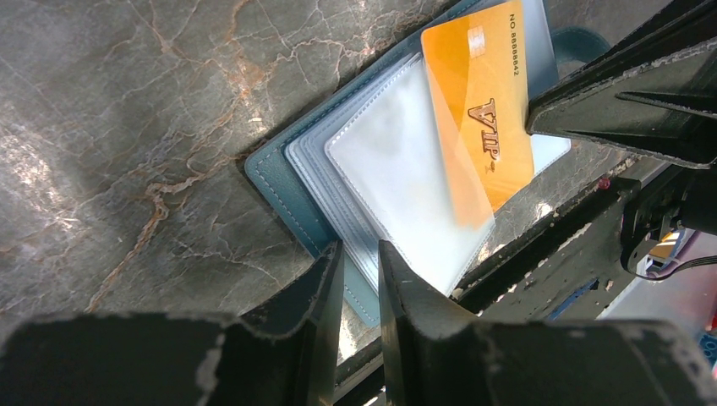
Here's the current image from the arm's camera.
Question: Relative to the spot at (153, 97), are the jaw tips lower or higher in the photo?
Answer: Lower.

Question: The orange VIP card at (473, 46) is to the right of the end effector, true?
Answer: Yep.

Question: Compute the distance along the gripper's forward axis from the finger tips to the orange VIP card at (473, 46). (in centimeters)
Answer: 5.8

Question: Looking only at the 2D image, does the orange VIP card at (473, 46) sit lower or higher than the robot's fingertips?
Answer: Higher.

